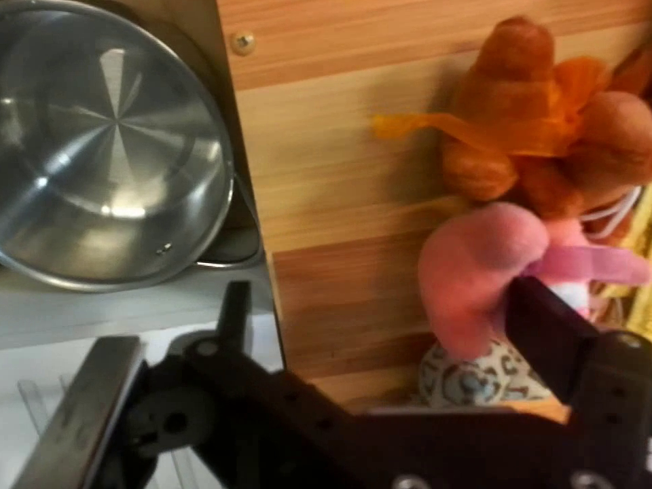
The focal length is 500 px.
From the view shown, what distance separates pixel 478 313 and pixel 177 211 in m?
0.149

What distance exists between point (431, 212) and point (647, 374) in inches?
3.55

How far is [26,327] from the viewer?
8.28 inches

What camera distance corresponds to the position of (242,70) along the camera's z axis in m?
0.163

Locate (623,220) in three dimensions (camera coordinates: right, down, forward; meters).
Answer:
(0.086, -0.007, 0.149)

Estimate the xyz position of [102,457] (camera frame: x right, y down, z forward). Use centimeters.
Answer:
(-3.7, 3.5, 8.0)

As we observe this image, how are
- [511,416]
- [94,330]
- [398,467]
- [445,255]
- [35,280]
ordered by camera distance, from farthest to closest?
[35,280] > [94,330] > [445,255] > [511,416] > [398,467]

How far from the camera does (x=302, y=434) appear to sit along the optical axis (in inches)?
3.19

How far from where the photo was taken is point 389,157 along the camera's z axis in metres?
0.174

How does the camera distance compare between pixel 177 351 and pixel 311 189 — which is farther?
pixel 311 189

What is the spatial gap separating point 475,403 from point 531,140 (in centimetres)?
8.7

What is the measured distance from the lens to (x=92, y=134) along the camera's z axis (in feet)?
0.734

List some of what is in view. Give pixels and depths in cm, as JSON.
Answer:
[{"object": "pink plush", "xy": [468, 272], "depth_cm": 14.9}, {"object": "wooden counter", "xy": [335, 164], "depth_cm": 17.5}, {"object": "brown plush", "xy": [509, 101], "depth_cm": 13.9}]

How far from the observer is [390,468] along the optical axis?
7.2 centimetres

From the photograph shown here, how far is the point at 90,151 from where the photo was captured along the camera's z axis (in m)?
0.228

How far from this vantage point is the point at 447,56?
16.2 cm

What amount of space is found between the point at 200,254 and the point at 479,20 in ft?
0.483
